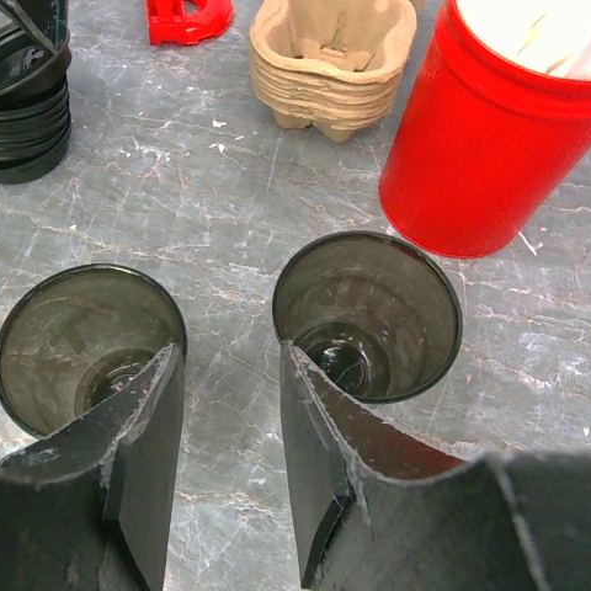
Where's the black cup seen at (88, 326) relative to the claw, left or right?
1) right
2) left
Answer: 2) left
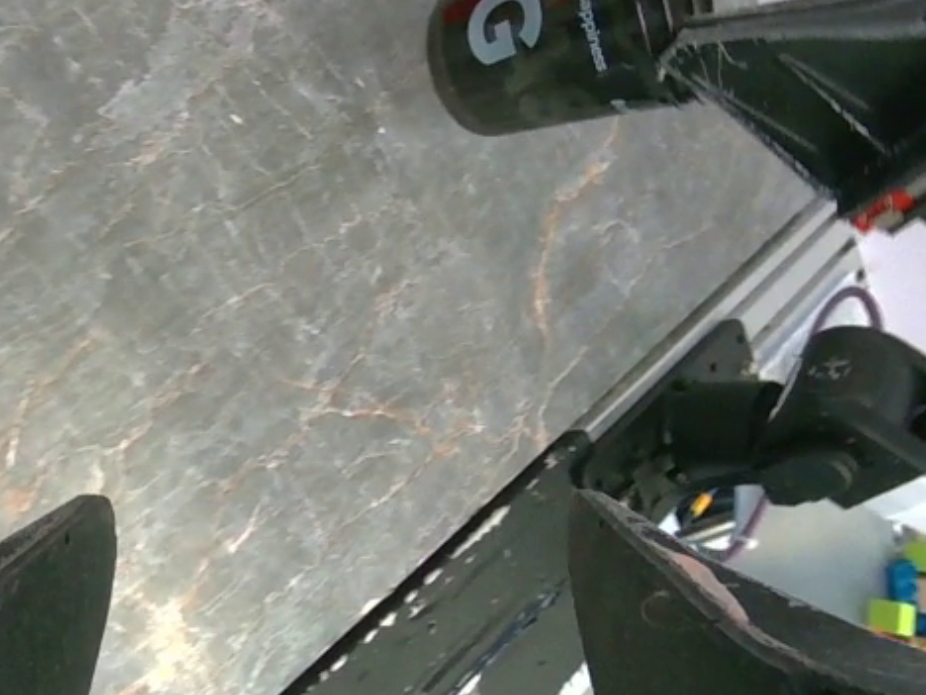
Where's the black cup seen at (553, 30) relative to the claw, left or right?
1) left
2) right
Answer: 2) right
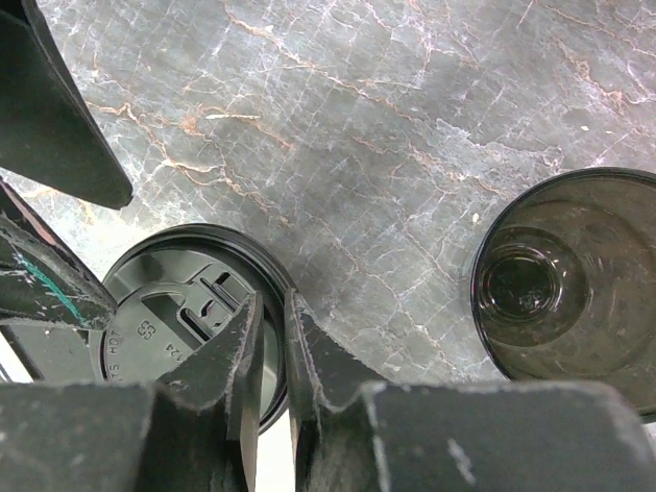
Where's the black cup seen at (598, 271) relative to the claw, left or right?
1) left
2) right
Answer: 2) right
